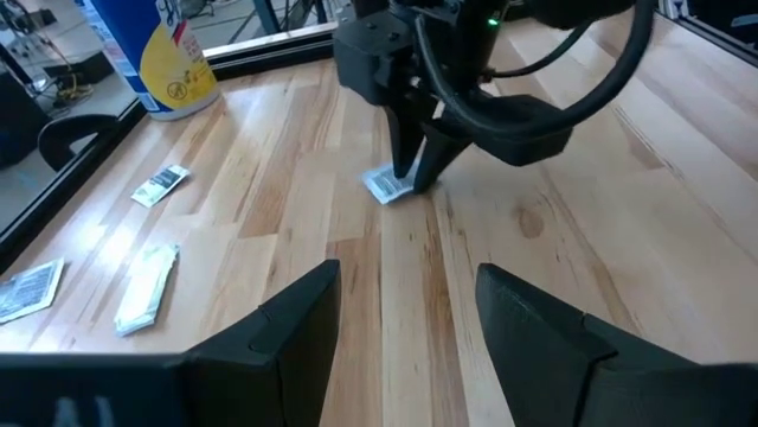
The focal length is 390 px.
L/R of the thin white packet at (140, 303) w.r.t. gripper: left
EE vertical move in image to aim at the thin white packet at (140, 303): down
